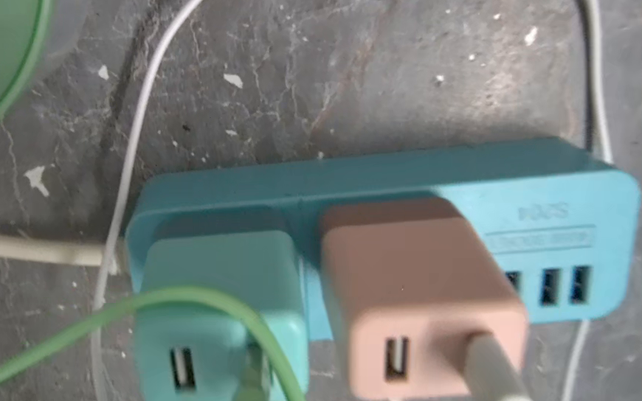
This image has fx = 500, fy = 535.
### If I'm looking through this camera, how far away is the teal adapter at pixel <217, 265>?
Its depth is about 12.6 cm.

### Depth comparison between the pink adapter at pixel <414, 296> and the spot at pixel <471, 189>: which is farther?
The spot at pixel <471, 189> is the farther one.

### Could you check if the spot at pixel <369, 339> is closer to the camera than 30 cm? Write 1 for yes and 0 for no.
1

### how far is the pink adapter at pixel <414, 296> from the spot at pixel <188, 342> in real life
Somewhere around 5.1 cm.

